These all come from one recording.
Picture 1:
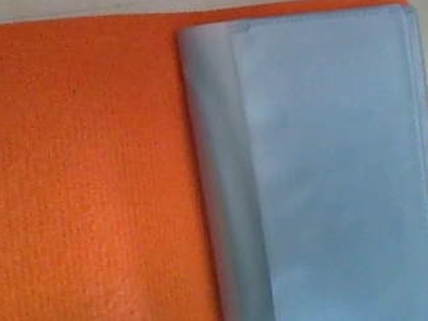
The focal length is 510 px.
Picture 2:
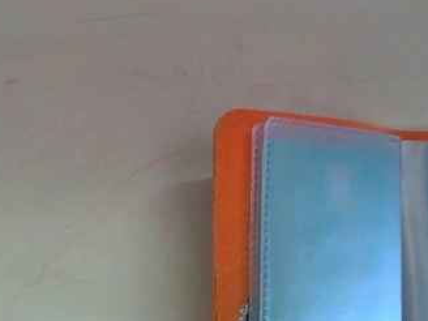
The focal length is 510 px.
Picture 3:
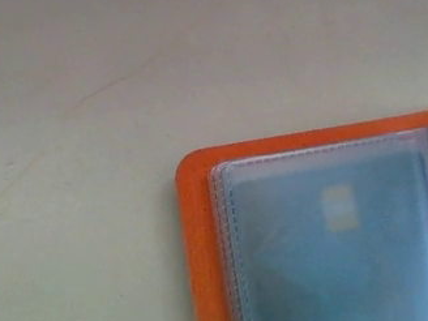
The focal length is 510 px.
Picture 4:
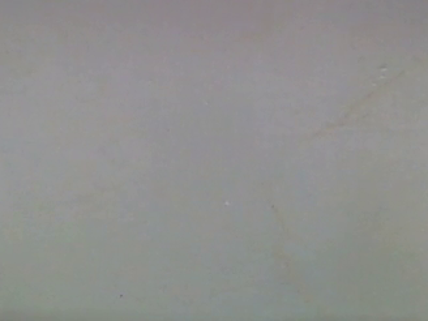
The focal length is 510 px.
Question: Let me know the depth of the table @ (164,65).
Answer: 0.120 m

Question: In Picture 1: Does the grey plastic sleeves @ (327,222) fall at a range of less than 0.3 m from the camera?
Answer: yep

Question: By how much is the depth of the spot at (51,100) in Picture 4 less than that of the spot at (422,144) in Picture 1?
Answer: 0.021 m

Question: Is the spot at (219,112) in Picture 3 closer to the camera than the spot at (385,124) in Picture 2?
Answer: yep

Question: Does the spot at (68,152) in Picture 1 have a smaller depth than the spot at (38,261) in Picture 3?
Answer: yep

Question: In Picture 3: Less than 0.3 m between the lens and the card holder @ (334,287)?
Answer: yep

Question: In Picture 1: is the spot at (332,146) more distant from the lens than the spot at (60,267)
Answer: yep

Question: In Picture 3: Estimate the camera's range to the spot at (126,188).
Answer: 0.137 m

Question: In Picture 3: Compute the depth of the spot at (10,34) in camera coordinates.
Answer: 0.132 m

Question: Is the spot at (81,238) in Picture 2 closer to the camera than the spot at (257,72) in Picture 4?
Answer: nope

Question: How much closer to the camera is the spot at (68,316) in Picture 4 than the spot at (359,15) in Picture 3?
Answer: 0.024 m

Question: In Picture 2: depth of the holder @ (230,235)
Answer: 0.126 m

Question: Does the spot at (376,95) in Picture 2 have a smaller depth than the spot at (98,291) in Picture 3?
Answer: nope

